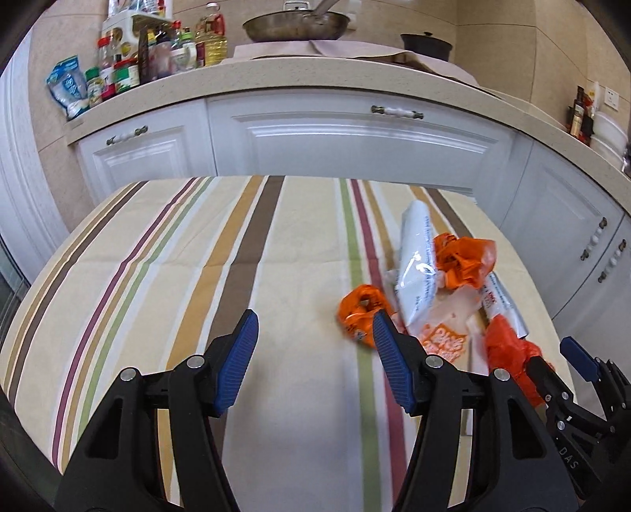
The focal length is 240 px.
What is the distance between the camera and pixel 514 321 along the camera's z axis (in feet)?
0.545

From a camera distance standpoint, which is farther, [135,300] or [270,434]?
[135,300]

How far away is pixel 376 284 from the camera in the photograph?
0.779ft

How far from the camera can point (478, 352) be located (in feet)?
0.545

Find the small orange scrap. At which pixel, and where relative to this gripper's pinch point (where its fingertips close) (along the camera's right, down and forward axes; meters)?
(361,310), offset (0.035, 0.008, 0.052)

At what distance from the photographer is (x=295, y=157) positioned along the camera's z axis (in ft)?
1.615

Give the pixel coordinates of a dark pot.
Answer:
[426,43]

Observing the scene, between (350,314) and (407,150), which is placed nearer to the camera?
(350,314)

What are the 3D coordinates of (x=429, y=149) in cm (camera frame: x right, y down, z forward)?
(26.9, -25.3, 49.8)

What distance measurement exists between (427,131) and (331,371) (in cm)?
53.6

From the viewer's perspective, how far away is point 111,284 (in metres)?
0.219

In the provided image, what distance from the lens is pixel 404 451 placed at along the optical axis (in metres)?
0.121

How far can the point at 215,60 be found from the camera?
0.526 metres

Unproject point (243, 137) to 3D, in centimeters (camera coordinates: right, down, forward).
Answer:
(-15.4, -24.7, 45.0)

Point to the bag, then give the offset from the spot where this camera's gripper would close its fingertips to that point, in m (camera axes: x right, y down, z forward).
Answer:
(508, 347), offset (0.149, 0.036, 0.004)

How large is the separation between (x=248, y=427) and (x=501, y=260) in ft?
1.154

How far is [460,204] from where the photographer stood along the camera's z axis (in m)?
0.374

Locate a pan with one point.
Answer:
(296,23)

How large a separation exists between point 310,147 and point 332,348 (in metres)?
0.422

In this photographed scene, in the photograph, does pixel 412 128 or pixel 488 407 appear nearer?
pixel 488 407

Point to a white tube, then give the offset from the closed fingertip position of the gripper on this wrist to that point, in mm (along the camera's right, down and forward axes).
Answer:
[417,268], offset (83, -24, 57)

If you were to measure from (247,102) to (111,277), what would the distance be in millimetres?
389
